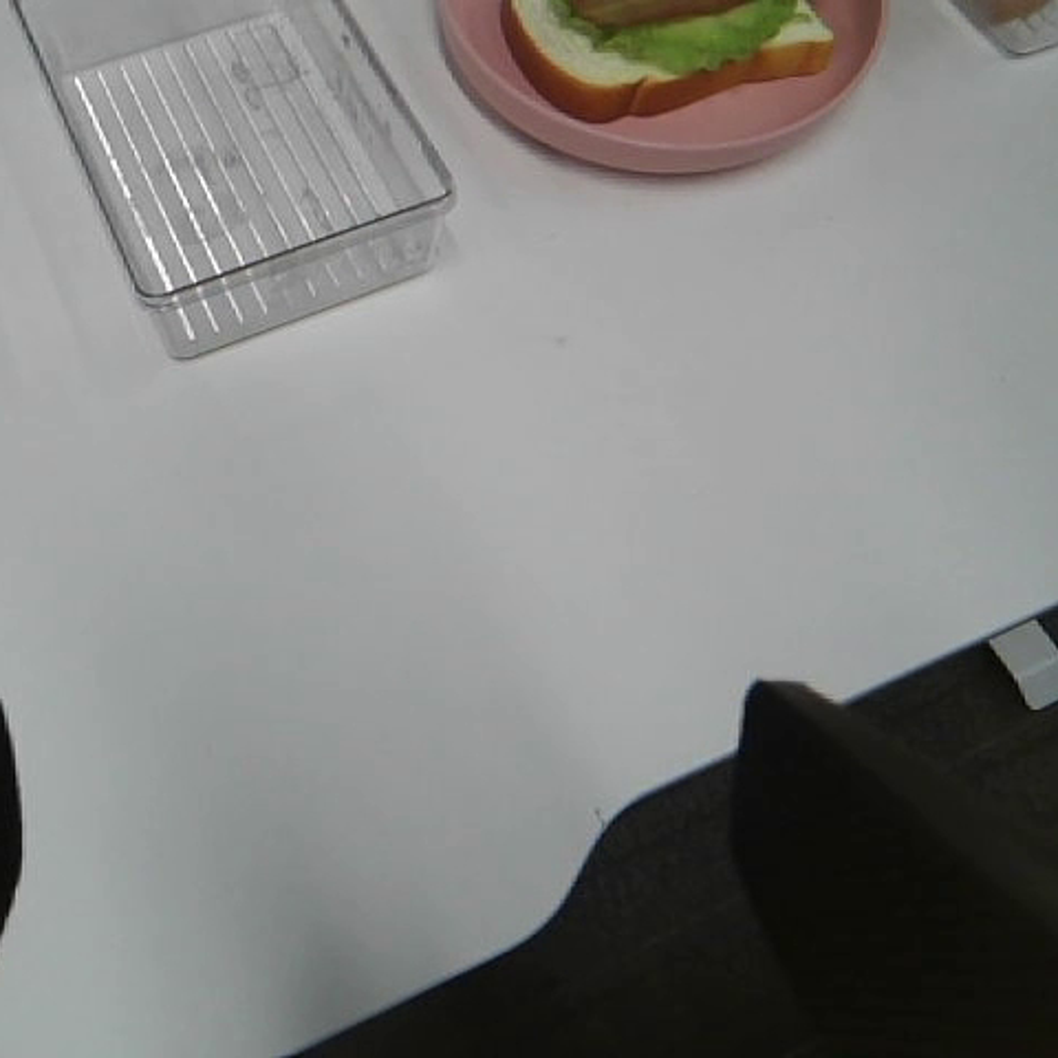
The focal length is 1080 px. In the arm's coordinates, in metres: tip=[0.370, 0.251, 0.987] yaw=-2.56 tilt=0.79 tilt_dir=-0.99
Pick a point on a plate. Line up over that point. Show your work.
Plate: at (706, 153)
Spot straight below the gripper: (345, 908)
Error right in the picture ≈ 0.151 m
Error up in the picture ≈ 0.306 m
Picture right, in the arm's axes = (cos(yaw), sin(yaw)) = (cos(-2.56), sin(-2.56)) = (-0.836, -0.549)
Picture up, in the arm's axes = (-sin(yaw), cos(yaw)) = (0.549, -0.836)
Move = error right × picture right + error up × picture up = 0.151 × (-0.836, -0.549) + 0.306 × (0.549, -0.836) = (0.042, -0.339) m
New position = tip + move = (0.370, 0.251) + (0.042, -0.339) = (0.412, -0.088) m
Distance to move = √(0.042² + (-0.339)²) = 0.342 m
Lined up before the move (within 0.02 m)? 0.342 ≥ 0.02, so no
